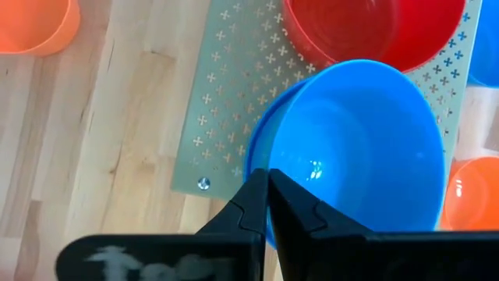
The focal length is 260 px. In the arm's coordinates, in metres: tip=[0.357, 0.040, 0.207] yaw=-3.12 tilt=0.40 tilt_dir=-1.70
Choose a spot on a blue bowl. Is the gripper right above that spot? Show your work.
Blue bowl: pixel (355, 139)
Going straight down, the gripper lands at: (245, 160)
Gap right in the picture ≈ 0.067 m
Gap up in the picture ≈ 0.022 m
Picture right, in the arm's axes = (cos(yaw), sin(yaw)) = (cos(-3.12), sin(-3.12)) = (-1.000, -0.022)
Picture up, in the arm's axes = (-sin(yaw), cos(yaw)) = (0.022, -1.000)
Move = gap right × picture right + gap up × picture up = 0.067 × (-1.000, -0.022) + 0.022 × (0.022, -1.000) = (-0.067, -0.023) m
Goal = tip + move = (0.357, 0.040) + (-0.067, -0.023) = (0.290, 0.017) m
Distance to move = √((-0.067)² + (-0.023)²) = 0.071 m
Lined up (within 0.02 m)? 0.071 ≥ 0.02, so no
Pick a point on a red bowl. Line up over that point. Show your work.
Red bowl: pixel (391, 31)
Going straight down, the gripper lands at: (245, 160)
Gap right in the picture ≈ 0.105 m
Gap up in the picture ≈ 0.106 m
Picture right, in the arm's axes = (cos(yaw), sin(yaw)) = (cos(-3.12), sin(-3.12)) = (-1.000, -0.022)
Picture up, in the arm's axes = (-sin(yaw), cos(yaw)) = (0.022, -1.000)
Move = gap right × picture right + gap up × picture up = 0.105 × (-1.000, -0.022) + 0.106 × (0.022, -1.000) = (-0.103, -0.108) m
Goal = tip + move = (0.357, 0.040) + (-0.103, -0.108) = (0.254, -0.068) m
Distance to move = √((-0.103)² + (-0.108)²) = 0.149 m
Lined up before moving (within 0.02 m)? 0.149 ≥ 0.02, so no
